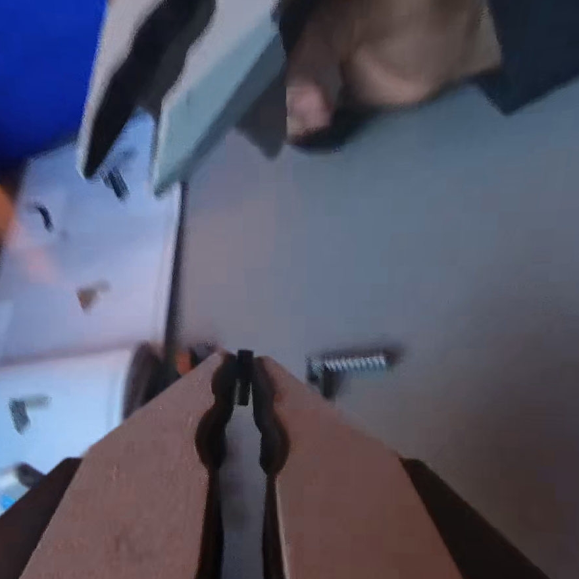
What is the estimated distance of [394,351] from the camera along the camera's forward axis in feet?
0.740

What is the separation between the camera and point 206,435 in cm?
9.8

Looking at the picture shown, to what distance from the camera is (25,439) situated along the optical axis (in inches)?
8.53

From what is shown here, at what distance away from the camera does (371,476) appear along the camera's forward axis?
3.47 inches

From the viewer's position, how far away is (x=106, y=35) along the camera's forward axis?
21.4 cm

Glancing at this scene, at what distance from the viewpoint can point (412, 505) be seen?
8.2 centimetres

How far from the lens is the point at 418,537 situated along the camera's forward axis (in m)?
0.075

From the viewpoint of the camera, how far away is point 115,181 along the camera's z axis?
1.152 feet
